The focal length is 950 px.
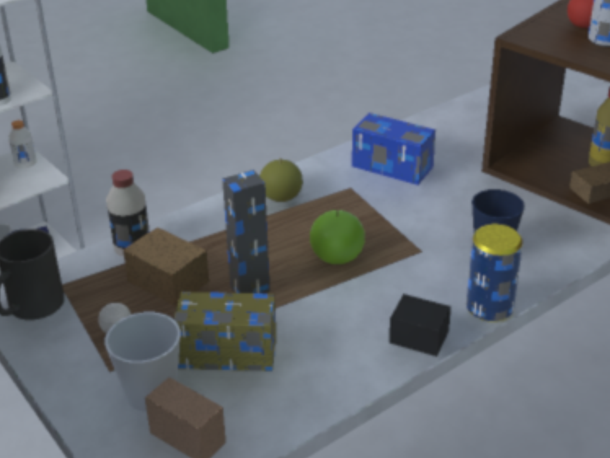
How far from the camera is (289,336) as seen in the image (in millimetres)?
1277

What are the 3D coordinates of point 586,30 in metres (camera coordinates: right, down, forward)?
(0.444, -0.314, 1.473)

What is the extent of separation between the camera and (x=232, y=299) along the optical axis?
1.221 metres

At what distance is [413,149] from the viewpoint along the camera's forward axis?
1.532 metres

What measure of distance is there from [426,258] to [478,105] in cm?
49.5

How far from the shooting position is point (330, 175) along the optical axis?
1.598m

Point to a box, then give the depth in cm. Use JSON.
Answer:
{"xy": [419, 325], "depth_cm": 122.2}

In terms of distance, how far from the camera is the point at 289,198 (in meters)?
1.509

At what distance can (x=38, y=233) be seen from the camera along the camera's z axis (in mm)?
1316

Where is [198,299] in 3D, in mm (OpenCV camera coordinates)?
(-136, 89, 1222)

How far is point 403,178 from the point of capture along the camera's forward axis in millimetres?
1574

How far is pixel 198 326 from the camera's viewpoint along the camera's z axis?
1.186 m

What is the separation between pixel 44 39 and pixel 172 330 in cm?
137.7

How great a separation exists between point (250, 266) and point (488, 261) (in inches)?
12.72

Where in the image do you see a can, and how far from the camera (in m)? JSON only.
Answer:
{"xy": [493, 273], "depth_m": 1.238}
